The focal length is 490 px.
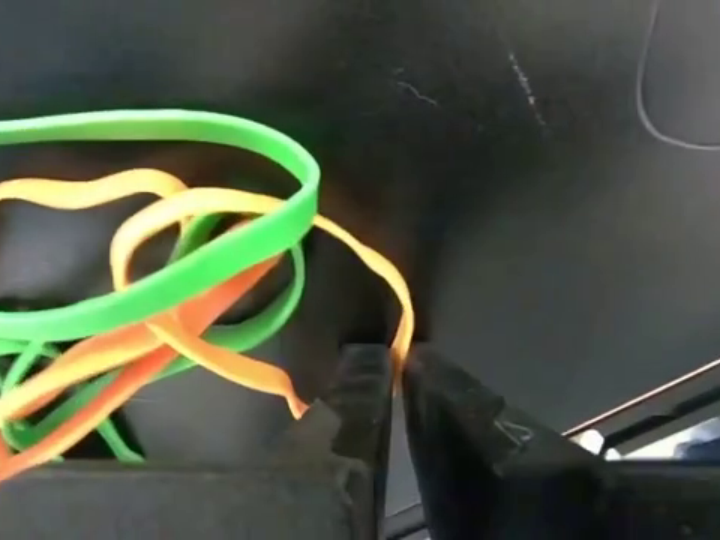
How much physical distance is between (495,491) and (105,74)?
0.08 meters

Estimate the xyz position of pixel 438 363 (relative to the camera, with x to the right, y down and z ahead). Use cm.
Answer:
(1.5, 1.7, 9.1)

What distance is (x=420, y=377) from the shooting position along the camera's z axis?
0.282ft

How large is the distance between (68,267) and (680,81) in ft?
0.35

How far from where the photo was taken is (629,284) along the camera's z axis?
93 millimetres

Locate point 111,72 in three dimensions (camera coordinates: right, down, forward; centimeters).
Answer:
(-3.6, -2.8, 6.9)

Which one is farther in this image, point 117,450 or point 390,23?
point 117,450

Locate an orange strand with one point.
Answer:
(396, 285)

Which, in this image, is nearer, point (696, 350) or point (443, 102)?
point (443, 102)

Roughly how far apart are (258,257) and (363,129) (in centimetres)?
2.6

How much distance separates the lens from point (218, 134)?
75 mm

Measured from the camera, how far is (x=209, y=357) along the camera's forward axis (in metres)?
0.09

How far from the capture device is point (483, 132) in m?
0.07

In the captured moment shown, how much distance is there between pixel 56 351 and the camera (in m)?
0.09

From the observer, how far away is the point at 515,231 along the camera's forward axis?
0.09 m

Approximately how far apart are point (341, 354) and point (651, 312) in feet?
0.21

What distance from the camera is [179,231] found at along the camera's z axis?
8.6 centimetres

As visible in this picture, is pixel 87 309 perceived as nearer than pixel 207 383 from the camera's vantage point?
Yes
